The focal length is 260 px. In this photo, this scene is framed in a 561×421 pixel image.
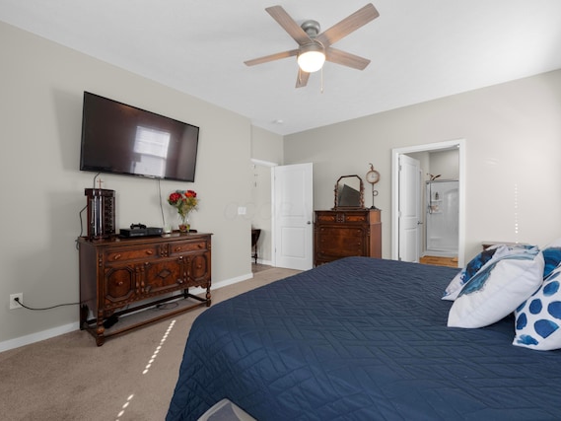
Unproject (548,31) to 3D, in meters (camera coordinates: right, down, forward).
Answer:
(2.37, -1.59, 2.27)

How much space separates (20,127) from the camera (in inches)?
91.5

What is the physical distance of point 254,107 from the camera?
399 centimetres

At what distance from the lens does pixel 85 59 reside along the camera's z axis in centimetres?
267

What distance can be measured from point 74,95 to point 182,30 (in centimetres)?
128

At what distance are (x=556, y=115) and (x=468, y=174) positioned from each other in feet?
3.35

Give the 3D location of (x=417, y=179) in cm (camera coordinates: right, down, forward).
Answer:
(254, -57, 481)

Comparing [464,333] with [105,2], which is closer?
[464,333]

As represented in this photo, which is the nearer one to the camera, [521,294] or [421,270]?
[521,294]

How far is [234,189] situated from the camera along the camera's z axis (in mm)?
4181

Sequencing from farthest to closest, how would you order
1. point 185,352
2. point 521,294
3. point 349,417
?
point 185,352, point 521,294, point 349,417

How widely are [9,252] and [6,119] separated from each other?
1.12m

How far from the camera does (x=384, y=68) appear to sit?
2894mm

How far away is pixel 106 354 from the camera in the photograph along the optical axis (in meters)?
2.16

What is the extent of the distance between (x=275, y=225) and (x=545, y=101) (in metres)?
4.25

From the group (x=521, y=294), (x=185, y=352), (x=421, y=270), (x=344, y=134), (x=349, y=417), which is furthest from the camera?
(x=344, y=134)

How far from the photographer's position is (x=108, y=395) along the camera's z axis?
169 cm

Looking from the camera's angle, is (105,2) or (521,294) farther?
(105,2)

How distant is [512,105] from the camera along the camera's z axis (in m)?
3.20

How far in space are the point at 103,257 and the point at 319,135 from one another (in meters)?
3.96

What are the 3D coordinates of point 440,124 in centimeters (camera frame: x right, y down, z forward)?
(229, -123, 372)

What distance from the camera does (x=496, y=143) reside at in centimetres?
332

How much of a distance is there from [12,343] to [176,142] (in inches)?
95.2
